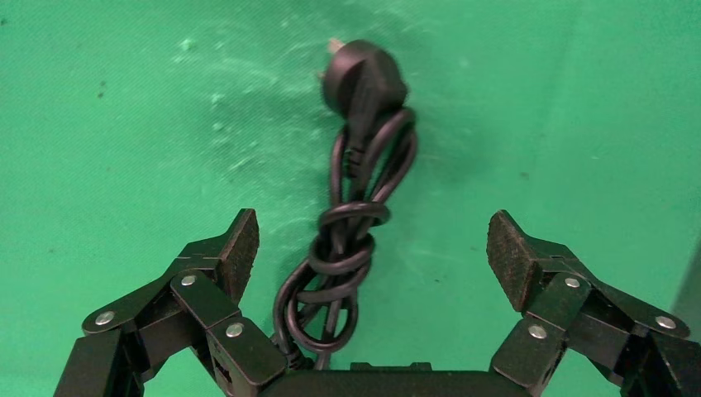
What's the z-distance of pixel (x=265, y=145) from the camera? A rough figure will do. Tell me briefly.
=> That's 7 inches.
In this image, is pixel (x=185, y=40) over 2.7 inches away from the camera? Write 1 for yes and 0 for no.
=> 1
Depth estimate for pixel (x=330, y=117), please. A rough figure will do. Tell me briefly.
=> 7 inches, roughly.
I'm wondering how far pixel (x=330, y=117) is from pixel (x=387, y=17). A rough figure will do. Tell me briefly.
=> Approximately 2 inches.
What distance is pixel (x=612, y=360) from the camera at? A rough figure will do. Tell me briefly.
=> Estimated at 4 inches.
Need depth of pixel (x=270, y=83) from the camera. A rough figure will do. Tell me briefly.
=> It's 7 inches away.
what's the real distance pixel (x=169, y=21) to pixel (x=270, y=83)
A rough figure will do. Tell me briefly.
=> My estimate is 2 inches.
